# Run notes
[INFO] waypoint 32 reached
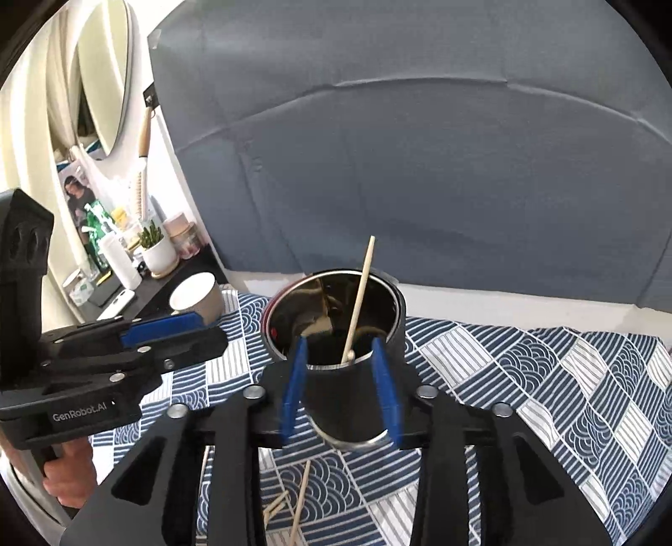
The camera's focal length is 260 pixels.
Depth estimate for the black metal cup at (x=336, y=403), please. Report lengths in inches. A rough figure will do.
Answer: 7 in
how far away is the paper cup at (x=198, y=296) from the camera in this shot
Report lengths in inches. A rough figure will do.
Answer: 16 in
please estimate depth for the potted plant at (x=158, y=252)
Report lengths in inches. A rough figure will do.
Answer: 18 in
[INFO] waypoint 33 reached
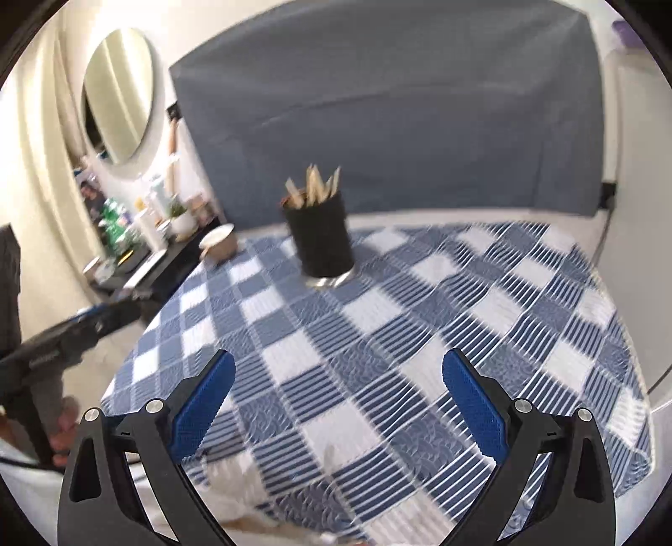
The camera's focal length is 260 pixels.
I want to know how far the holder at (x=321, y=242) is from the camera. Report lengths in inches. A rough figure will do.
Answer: 17 in
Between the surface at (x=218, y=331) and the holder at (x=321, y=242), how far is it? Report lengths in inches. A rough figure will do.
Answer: 10 in
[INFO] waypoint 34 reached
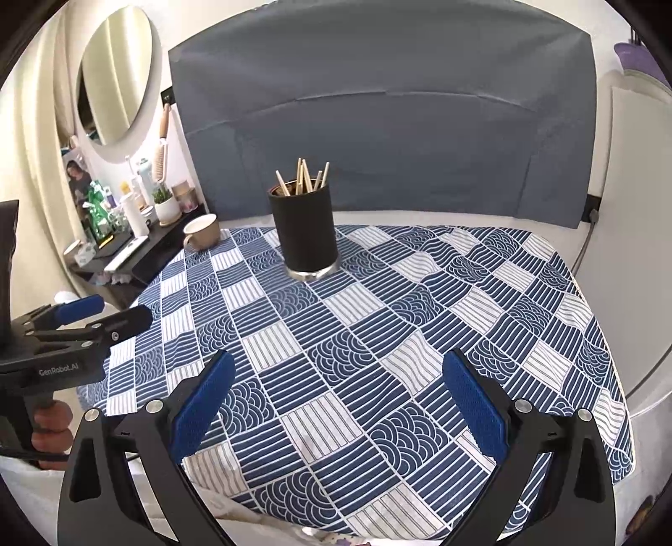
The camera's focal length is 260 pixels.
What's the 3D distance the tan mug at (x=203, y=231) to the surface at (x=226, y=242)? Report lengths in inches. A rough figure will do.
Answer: 3 in
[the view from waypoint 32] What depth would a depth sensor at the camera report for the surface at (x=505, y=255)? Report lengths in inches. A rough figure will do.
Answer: 12 in
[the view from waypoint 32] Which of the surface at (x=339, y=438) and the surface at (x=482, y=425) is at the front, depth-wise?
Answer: the surface at (x=482, y=425)
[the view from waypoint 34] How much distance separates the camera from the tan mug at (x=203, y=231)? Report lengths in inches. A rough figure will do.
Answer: 23 in
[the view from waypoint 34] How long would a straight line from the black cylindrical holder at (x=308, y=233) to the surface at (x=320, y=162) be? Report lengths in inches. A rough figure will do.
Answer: 11 in
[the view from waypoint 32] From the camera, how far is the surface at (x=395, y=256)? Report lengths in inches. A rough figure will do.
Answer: 16 in
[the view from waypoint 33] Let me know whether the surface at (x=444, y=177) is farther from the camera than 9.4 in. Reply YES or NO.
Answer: YES
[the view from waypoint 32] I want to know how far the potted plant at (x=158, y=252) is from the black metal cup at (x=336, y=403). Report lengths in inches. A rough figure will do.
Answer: 20 in
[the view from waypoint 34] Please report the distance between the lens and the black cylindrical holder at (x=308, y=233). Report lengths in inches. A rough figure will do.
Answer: 17 in
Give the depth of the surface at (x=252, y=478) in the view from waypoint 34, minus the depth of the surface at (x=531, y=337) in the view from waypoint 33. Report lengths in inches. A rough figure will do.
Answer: -3 in
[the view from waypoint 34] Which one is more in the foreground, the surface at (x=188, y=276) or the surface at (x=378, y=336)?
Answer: the surface at (x=378, y=336)
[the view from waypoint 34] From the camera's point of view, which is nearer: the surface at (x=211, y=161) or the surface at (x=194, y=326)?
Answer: the surface at (x=194, y=326)
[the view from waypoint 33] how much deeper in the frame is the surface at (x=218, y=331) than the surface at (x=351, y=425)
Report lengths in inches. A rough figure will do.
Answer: 7 in
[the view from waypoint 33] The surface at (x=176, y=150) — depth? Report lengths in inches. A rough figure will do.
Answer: 24 in
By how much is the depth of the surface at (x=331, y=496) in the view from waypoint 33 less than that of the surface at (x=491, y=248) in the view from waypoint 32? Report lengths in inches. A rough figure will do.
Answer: 4 in
